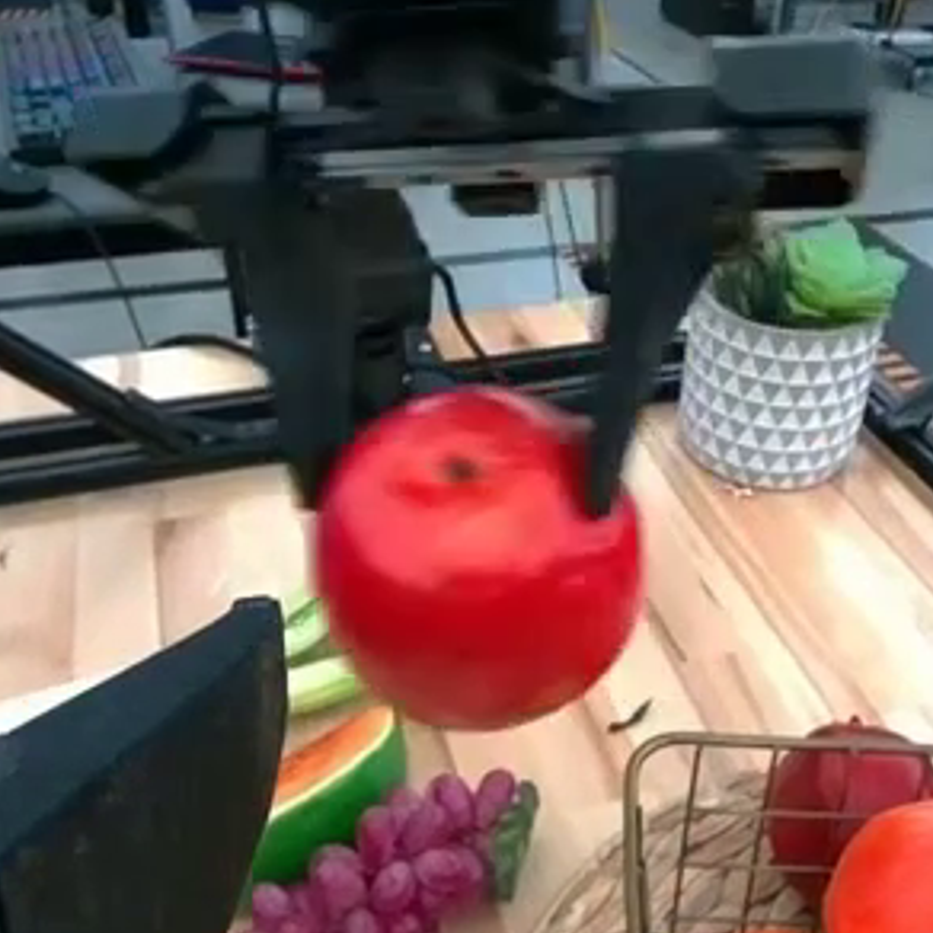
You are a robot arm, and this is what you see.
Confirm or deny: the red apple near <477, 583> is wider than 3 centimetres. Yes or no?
Yes
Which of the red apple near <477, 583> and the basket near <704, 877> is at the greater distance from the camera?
The basket
